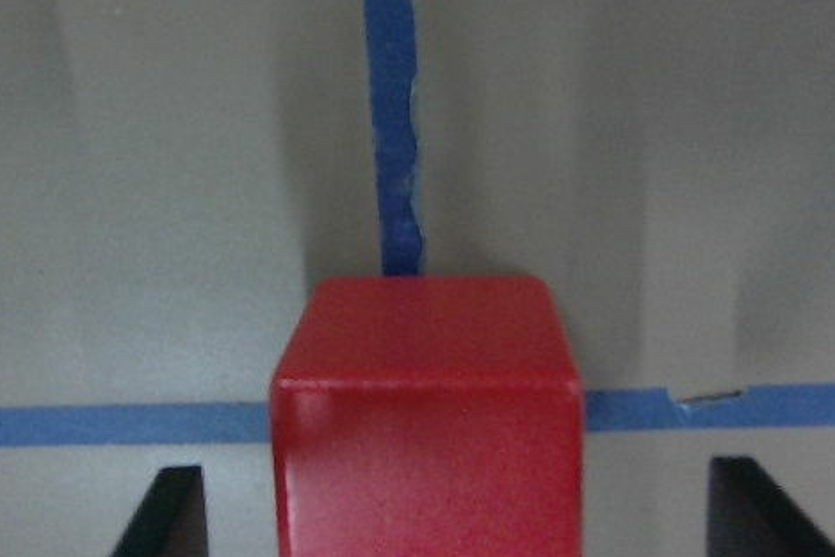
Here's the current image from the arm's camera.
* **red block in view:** 1
